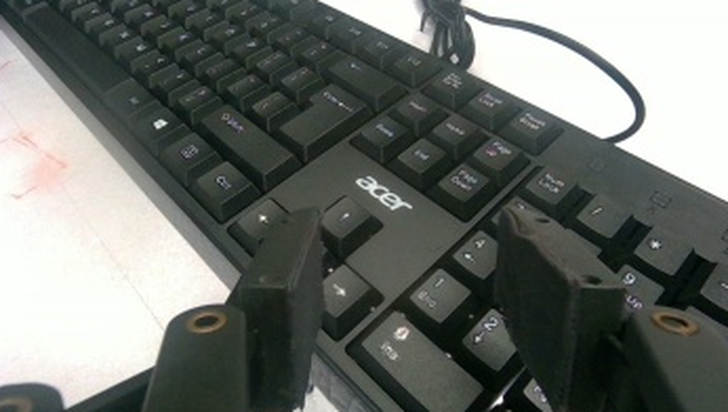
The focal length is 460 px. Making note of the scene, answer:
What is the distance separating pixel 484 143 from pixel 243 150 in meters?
0.091

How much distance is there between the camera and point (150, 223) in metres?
0.180

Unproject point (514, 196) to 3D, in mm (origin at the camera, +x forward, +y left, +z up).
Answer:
(155, -51, 3)

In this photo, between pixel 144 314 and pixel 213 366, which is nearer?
pixel 213 366

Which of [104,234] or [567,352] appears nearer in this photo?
[567,352]

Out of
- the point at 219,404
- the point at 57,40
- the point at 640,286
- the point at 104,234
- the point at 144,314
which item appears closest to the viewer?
the point at 219,404

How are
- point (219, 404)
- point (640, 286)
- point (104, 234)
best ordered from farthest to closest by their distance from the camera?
point (104, 234)
point (640, 286)
point (219, 404)

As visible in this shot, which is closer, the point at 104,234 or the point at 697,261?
the point at 697,261

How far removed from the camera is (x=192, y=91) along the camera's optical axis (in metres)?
0.201

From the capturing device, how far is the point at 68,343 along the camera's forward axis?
0.486 ft

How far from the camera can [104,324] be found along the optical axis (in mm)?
152

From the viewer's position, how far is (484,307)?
0.429 ft

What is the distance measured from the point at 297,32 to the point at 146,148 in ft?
0.299

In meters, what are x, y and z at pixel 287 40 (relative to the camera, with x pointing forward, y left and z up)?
(0.219, 0.036, 0.078)

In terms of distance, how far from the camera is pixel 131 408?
0.206 feet

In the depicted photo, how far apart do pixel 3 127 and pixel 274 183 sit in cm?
15.9

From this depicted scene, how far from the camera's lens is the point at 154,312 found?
154 mm

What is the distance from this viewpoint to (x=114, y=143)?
0.211 meters

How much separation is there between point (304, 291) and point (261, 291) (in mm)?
10

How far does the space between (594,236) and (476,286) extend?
0.135 feet

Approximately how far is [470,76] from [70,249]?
17.3 cm

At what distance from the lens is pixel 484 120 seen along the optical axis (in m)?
0.176

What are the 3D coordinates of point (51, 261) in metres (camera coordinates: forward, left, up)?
(0.171, 0.117, -0.021)
